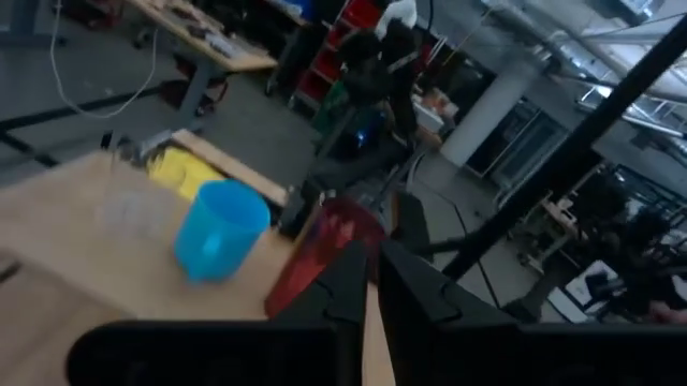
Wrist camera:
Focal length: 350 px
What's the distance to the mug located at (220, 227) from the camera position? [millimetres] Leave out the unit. 362
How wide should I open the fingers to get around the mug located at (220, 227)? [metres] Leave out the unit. 0.080
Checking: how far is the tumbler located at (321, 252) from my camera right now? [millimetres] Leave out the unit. 367
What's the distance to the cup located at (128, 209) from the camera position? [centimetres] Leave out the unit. 41.8
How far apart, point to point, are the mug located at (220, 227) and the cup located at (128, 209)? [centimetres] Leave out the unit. 14.5
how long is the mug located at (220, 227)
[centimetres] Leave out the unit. 12.0
